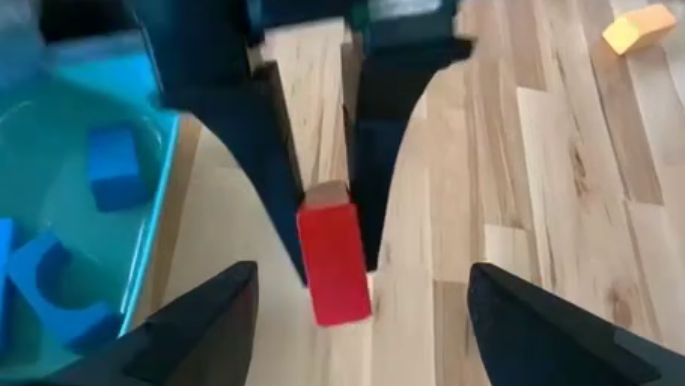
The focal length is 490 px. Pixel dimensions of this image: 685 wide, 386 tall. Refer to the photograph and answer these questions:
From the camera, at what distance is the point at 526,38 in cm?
47.8

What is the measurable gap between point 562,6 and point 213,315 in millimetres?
544

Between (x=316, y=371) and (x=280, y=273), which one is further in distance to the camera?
(x=280, y=273)

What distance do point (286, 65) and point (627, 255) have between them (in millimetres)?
313

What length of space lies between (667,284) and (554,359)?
1.286ft

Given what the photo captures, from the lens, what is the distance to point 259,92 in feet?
0.444

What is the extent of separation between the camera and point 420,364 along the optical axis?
12.47 inches

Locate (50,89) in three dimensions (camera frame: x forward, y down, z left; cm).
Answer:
(32.1, -6.9, 19.6)

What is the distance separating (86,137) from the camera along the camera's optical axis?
12.69 inches

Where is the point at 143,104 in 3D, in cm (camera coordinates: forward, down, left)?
(33.1, -6.0, 13.7)

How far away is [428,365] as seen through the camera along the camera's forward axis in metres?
0.317

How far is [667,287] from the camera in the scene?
39.1 cm

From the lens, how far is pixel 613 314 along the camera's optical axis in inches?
14.48

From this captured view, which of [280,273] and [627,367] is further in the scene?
[280,273]

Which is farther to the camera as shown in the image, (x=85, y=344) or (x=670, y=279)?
(x=670, y=279)

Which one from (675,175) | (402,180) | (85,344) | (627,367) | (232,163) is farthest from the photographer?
(675,175)

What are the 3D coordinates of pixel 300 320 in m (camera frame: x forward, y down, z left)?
(0.310, 0.081, 0.027)

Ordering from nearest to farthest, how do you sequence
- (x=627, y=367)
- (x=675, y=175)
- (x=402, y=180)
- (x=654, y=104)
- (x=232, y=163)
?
(x=627, y=367), (x=232, y=163), (x=402, y=180), (x=675, y=175), (x=654, y=104)

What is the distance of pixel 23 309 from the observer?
10.66 inches

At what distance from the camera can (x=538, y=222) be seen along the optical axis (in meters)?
0.388

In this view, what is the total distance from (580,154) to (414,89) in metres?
0.338

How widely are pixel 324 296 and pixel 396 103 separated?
62mm

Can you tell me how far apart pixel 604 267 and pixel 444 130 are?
16.5 centimetres
